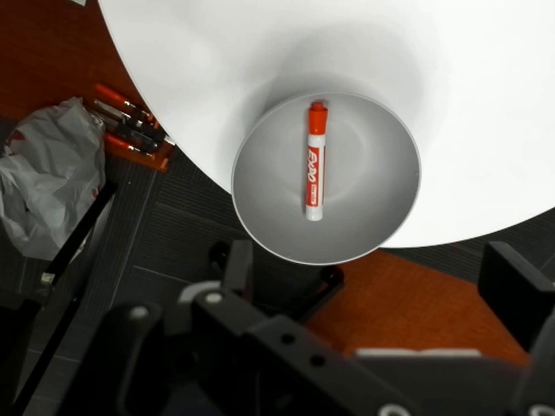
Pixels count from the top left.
To pick up the plastic bag, how wide is it across, in m? Round it.
0.23

How much length does the plastic bag have, in m? Round it.
0.34

Give me the range from the camera to the marker. I need it in m. Round it.
0.41

